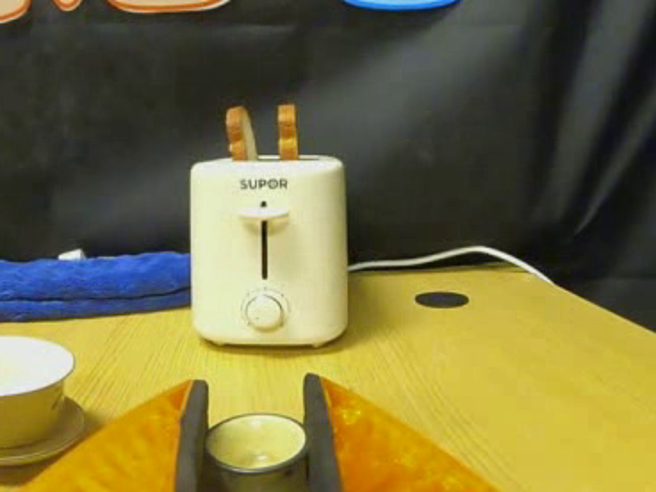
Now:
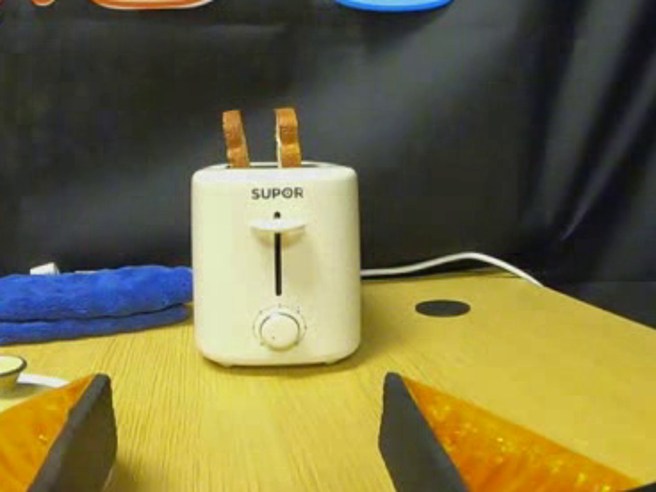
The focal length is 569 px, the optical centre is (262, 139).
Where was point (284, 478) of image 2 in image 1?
hidden
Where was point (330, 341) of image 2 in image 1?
[315, 324]
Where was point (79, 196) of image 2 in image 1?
[107, 188]
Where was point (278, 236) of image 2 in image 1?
[265, 223]
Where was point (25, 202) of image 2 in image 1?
[57, 193]
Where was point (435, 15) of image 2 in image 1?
[444, 13]
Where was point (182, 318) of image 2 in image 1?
[187, 300]
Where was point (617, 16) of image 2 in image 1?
[629, 10]
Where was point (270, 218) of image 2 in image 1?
[256, 207]
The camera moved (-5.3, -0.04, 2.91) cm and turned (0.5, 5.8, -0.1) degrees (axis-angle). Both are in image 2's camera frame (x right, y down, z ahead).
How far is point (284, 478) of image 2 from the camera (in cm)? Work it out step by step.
Same point in image 1: hidden, so can't triangulate
Estimated depth ~ 24.9 cm
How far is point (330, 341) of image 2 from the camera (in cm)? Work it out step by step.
Same point in image 1: (315, 324)
Lens distortion: too large to triangulate
Estimated depth ~ 40.5 cm
